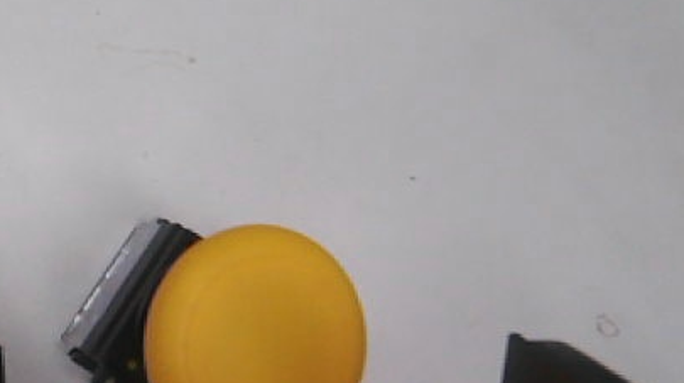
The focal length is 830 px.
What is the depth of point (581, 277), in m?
0.259
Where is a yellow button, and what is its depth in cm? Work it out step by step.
Pixel: (255, 329)
Opposite edges: (146, 345), (363, 345)
Apparent size = 363 - 146 = 217 px
True size ≈ 3.8 cm
Depth = focal length * true size / apparent size = 830 * 3.8 / 217 = 14.5 cm
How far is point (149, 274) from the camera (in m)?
0.171
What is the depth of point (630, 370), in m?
0.263
